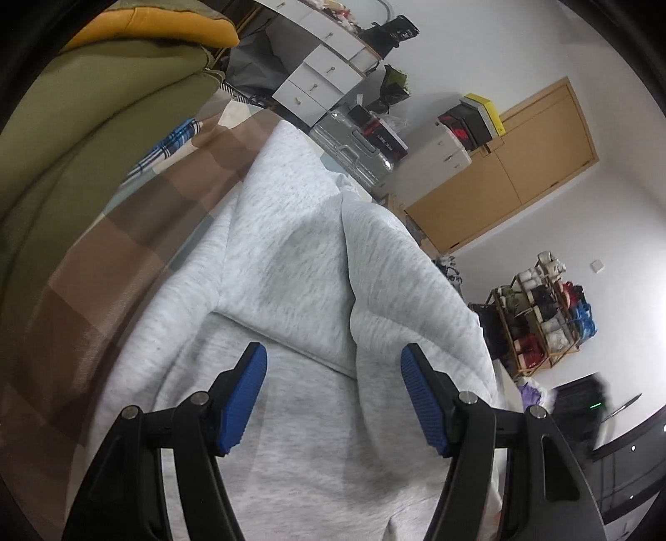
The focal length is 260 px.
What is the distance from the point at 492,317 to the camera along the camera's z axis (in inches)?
57.48

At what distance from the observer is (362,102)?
4.599 ft

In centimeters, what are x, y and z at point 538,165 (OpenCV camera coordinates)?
(173.8, -99.9, 148.4)

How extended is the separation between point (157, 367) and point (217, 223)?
89 millimetres

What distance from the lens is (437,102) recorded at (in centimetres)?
138.9

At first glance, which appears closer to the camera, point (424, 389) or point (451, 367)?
point (424, 389)

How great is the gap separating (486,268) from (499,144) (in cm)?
106.5

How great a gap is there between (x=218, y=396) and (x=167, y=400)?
3.5 centimetres

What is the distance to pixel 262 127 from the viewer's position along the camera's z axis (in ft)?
0.913

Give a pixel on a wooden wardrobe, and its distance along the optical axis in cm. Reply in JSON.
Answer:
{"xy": [508, 167], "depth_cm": 159.0}

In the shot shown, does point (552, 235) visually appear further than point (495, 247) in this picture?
No

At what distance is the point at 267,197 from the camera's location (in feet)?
0.529

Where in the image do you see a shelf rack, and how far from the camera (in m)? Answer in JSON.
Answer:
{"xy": [541, 308], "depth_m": 1.097}

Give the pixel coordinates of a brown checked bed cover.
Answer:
(83, 300)

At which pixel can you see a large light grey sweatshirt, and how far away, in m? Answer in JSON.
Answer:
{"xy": [291, 266], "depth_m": 0.146}

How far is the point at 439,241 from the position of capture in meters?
2.234

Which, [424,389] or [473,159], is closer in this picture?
[424,389]

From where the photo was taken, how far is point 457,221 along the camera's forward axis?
2.043 meters

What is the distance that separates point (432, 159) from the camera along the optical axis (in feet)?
4.265

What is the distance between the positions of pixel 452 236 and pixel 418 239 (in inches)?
17.67

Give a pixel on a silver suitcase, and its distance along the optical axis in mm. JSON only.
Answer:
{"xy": [358, 146], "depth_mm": 1160}

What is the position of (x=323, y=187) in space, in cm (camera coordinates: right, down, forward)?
(-0.8, -7.7, 19.8)
